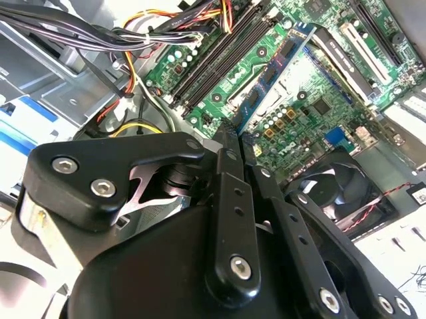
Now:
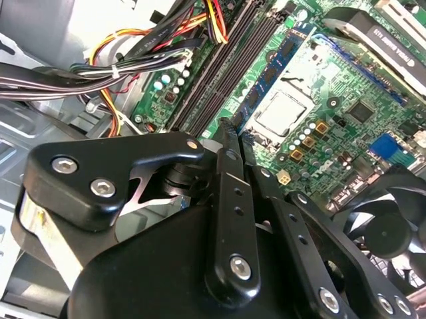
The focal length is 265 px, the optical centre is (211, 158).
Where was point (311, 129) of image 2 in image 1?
[283, 114]
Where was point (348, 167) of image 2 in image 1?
[307, 148]
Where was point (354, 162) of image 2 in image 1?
[312, 146]
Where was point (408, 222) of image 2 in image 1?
[339, 186]
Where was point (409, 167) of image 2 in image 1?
[350, 153]
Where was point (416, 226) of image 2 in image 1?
[343, 188]
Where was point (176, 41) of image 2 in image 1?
[193, 25]
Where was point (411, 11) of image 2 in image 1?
[362, 36]
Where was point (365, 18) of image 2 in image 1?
[325, 33]
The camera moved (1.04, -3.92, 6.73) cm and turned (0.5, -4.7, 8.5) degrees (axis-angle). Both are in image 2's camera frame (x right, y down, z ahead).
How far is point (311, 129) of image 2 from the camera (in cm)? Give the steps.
Same point in image 1: (283, 114)
Lens distortion: small
Without the rotation = (283, 114) rotated by (-0.5, 4.7, -8.5) degrees = (299, 103)
Disparity in y = 103 - 129 = -26 px
Pixels from centre = 103 - 158 = -55 px
Depth = (focal length * move down - pixels from centre * move ahead) / disparity = (265 * (-3.92) - (-55) * 6.73) / (-26) = (-1038.8 - (-370.15)) / (-26) = -668.65 / (-26) = 25.7 cm
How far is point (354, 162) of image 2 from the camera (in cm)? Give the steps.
Same point in image 1: (312, 146)
Lens distortion: small
Without the rotation = (312, 146) rotated by (-0.5, 4.7, -8.5) degrees = (335, 131)
Disparity in y = 131 - 162 = -31 px
Pixels from centre = 131 - 158 = -27 px
Depth = (focal length * move down - pixels from centre * move ahead) / disparity = (265 * (-3.92) - (-27) * 6.73) / (-31) = (-1038.8 - (-181.71)) / (-31) = -857.09 / (-31) = 27.6 cm
